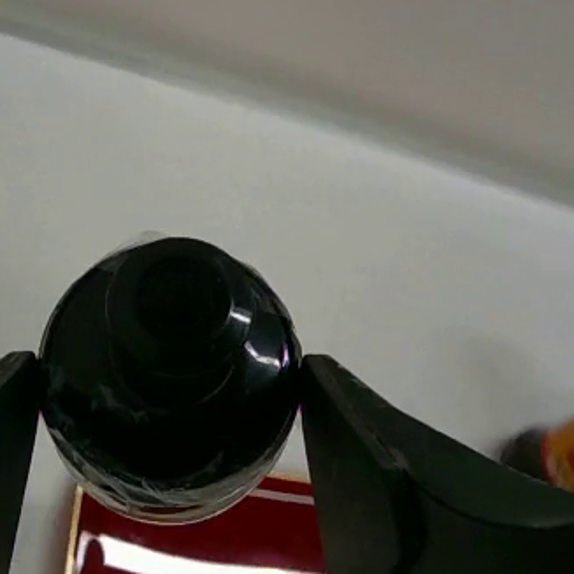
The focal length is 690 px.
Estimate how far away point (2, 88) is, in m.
0.50
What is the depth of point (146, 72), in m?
0.55
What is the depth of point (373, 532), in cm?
4.1
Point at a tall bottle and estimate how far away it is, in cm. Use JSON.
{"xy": [171, 353], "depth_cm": 12.1}
